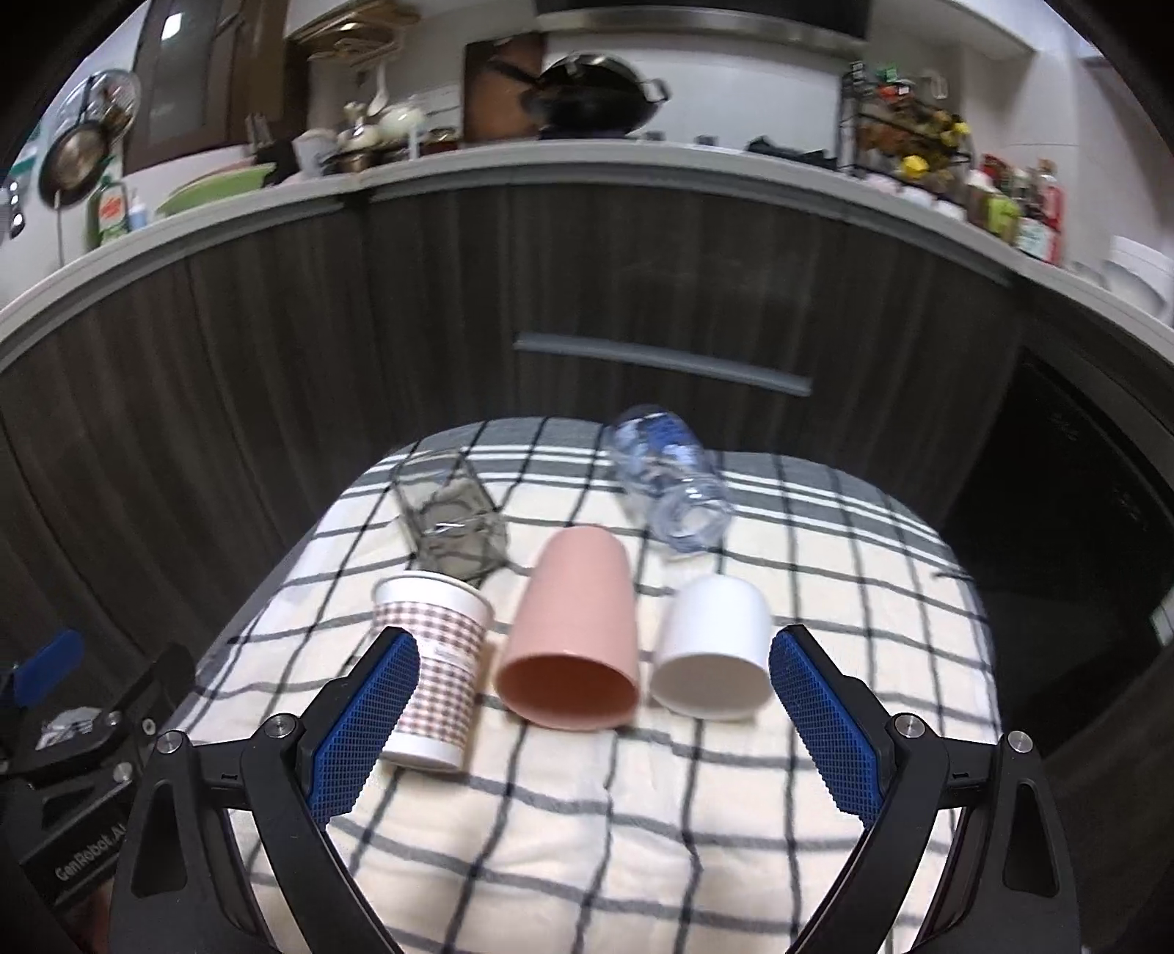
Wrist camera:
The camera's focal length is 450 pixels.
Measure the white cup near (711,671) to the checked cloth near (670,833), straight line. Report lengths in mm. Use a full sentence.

The direct distance between the white cup near (711,671) and the checked cloth near (670,833) works out to 89 millimeters.

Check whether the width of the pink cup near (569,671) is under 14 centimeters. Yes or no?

yes

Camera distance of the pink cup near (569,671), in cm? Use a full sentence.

Relative to the camera, the pink cup near (569,671) sits at a depth of 23.7 centimeters.

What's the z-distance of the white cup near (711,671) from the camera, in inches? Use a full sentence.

In camera coordinates, the white cup near (711,671) has a depth of 8.1 inches.

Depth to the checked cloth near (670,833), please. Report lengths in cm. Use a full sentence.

Seen from the camera, the checked cloth near (670,833) lies at a depth of 18.0 centimeters.

